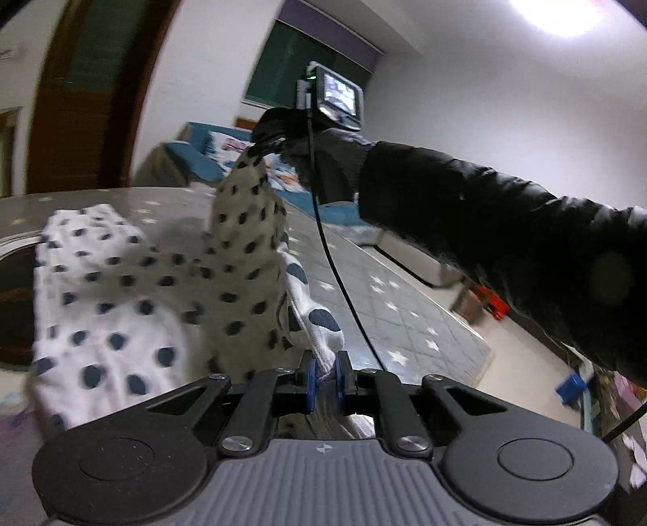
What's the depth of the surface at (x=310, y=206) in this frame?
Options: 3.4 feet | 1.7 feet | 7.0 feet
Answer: 7.0 feet
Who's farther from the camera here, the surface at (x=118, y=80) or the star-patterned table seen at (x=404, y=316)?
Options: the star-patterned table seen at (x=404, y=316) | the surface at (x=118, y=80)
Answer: the surface at (x=118, y=80)
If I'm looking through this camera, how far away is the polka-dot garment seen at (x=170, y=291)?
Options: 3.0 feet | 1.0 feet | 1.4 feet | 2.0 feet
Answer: 1.0 feet
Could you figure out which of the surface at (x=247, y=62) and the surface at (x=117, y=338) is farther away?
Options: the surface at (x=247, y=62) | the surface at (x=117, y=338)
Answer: the surface at (x=247, y=62)
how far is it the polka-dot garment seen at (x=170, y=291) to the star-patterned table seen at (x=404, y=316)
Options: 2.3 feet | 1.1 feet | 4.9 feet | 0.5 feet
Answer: 1.1 feet
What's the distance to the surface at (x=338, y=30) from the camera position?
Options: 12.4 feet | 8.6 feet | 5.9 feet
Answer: 8.6 feet
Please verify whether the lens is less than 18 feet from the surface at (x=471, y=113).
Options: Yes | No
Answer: Yes
